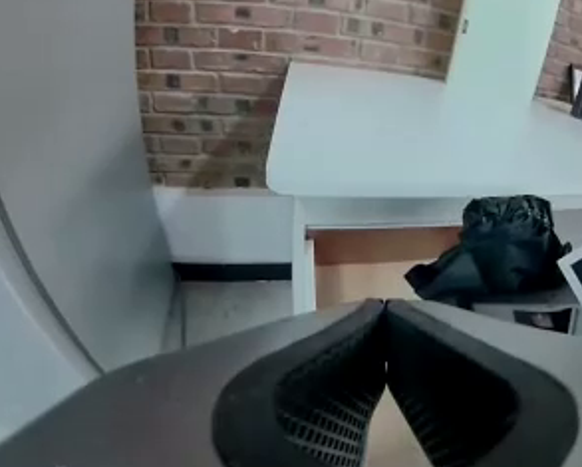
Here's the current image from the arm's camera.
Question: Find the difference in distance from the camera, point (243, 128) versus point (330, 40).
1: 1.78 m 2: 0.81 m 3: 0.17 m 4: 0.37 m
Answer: 3

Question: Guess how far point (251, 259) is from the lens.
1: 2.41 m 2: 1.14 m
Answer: 2

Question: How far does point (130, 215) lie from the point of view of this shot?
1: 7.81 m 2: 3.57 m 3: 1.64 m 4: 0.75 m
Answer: 4

